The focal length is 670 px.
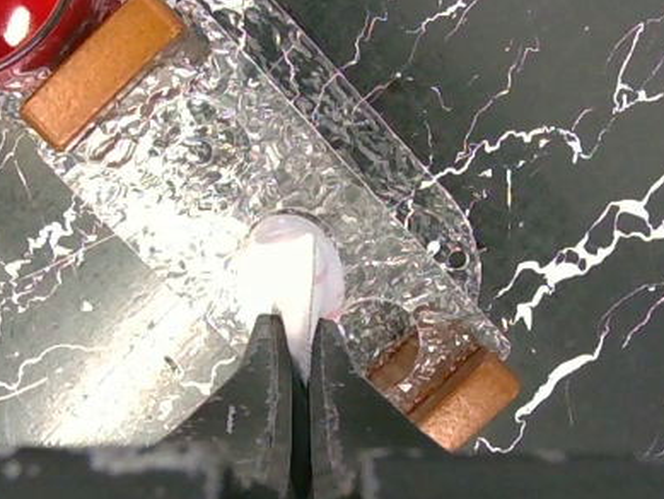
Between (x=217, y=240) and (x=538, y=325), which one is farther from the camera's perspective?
(x=538, y=325)

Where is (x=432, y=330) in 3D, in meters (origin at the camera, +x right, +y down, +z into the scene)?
(0.037, 0.030, 0.247)

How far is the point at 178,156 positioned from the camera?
22.7cm

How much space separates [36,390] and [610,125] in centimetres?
29.6

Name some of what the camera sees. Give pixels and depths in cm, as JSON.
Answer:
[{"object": "tray", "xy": [186, 123], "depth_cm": 22.6}]

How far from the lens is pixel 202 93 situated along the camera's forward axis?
224 mm

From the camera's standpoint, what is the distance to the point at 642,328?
0.333 meters

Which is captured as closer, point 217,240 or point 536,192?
point 217,240

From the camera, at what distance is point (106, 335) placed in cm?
30.7

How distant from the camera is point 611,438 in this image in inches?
13.46

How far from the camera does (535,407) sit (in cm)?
33.5

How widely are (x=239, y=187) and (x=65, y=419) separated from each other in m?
0.160

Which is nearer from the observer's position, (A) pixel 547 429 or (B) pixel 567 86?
(B) pixel 567 86

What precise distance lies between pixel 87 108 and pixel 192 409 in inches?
6.35

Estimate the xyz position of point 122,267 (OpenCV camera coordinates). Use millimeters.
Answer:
(-96, 8, 303)

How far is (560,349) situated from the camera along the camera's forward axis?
331 millimetres

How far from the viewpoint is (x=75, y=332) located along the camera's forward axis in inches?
12.03

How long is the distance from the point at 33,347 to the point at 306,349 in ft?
0.745
